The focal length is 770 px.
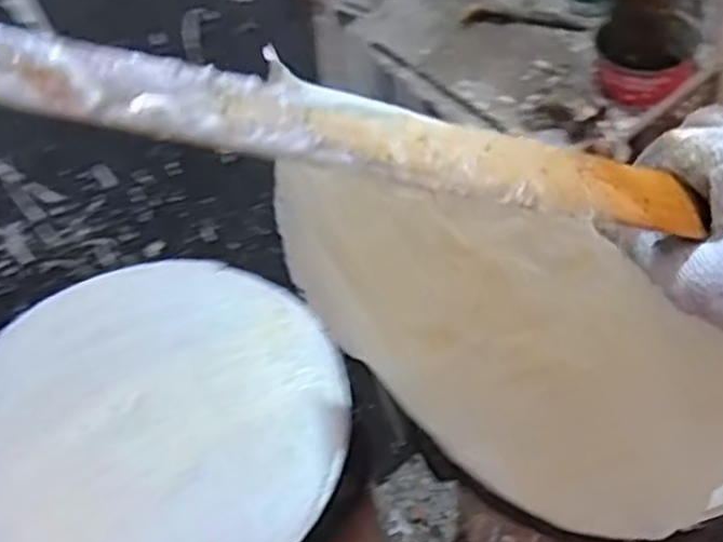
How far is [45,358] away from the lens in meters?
0.80

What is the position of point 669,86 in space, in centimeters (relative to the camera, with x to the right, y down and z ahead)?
(37.2, -21.3, 93.6)

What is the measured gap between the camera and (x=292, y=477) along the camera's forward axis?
26.84 inches

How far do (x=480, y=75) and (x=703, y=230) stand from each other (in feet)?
2.62

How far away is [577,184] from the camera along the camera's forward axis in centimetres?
30.2

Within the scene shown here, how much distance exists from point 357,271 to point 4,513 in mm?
393

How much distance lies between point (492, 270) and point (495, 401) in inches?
5.14

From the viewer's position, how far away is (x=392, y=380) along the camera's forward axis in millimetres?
676

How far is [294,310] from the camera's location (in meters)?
0.78

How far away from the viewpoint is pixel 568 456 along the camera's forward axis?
0.53 metres

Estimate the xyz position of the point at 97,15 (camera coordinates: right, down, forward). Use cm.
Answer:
(-26.4, -25.0, 90.4)

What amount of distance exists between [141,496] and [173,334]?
16.6 centimetres

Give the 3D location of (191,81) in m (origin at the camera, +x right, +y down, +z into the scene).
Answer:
(-0.050, -0.055, 0.261)

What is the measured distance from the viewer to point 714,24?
100.3 centimetres

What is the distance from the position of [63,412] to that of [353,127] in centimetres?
58.8

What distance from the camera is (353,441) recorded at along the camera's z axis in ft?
2.32

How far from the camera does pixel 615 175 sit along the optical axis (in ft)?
1.02
